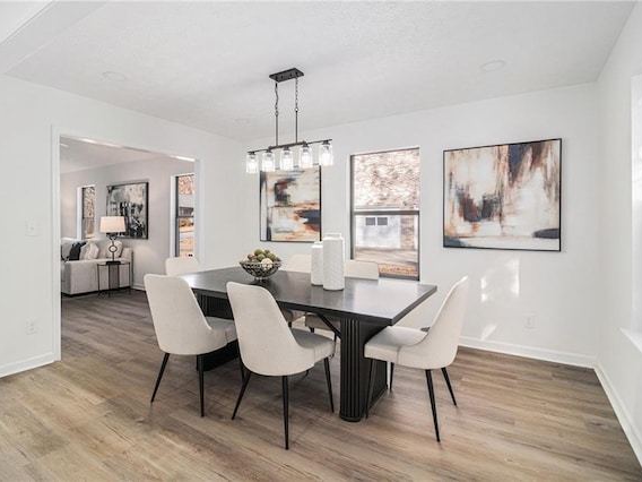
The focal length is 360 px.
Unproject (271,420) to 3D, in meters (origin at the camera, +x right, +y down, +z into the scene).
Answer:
(-0.30, 1.11, 2.23)

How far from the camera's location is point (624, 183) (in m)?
2.23

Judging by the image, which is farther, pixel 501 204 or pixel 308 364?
pixel 501 204

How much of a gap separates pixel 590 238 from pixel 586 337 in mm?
858

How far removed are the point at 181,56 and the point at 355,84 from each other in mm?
1399

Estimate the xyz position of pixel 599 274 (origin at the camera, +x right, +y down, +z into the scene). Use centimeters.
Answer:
(233, 28, 300)

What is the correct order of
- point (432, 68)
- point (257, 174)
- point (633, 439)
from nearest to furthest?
point (633, 439) < point (432, 68) < point (257, 174)

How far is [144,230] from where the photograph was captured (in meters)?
6.68

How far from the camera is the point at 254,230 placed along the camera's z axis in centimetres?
516

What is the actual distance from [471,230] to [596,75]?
61.9 inches

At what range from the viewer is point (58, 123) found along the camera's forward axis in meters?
3.26

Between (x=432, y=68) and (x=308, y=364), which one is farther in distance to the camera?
(x=432, y=68)

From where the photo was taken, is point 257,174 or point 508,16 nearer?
point 508,16

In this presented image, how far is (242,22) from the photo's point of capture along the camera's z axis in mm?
2154

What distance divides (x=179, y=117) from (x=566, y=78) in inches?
149

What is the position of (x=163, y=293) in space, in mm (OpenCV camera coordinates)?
(-980, 328, 2249)

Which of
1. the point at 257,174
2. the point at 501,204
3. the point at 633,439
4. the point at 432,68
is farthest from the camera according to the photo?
the point at 257,174

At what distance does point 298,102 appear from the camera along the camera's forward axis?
140 inches

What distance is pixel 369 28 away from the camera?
7.33ft

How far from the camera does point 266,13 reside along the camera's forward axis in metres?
2.06

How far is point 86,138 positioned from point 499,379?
4265 mm

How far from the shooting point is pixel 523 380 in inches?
110

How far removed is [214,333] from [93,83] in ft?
7.96
